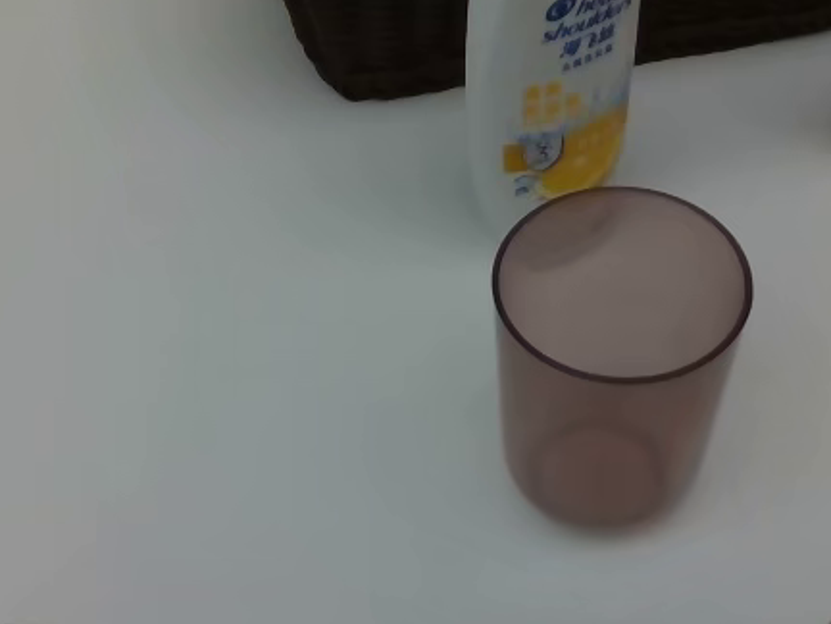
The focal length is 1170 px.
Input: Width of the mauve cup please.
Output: Approx. 0.067 metres.
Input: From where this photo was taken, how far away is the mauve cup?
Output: Approx. 0.361 metres.
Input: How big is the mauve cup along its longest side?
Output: Approx. 0.107 metres.
